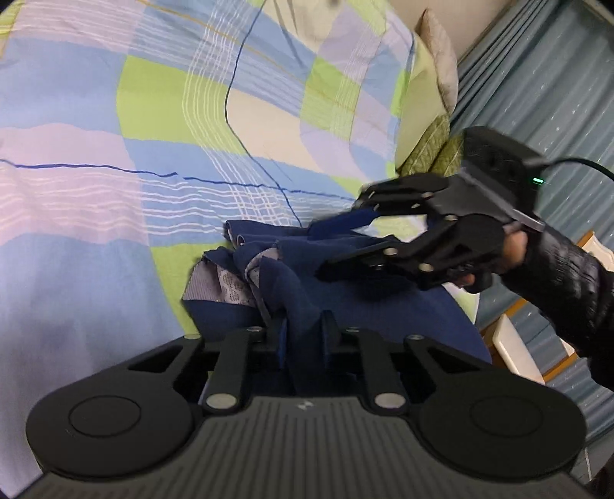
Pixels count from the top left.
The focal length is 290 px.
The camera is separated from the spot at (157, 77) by 275 millimeters.
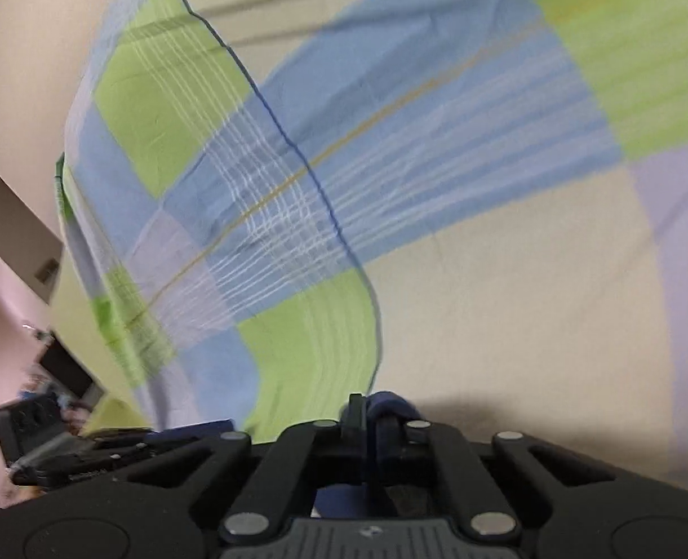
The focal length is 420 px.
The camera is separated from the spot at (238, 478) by 79 millimeters.
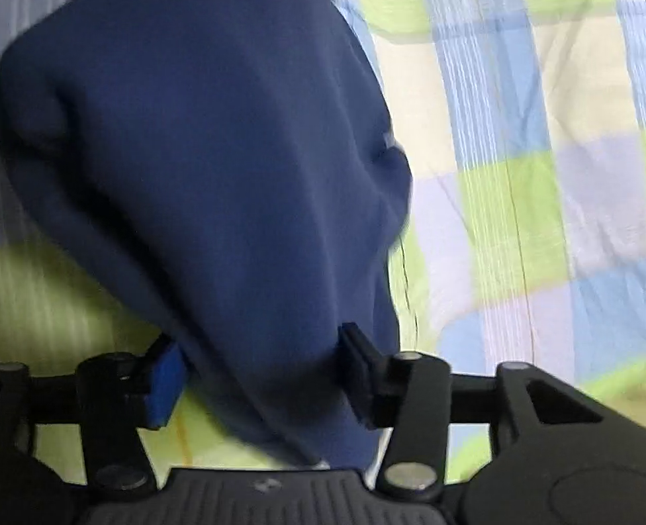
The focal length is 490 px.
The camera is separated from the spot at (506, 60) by 507 millimeters.
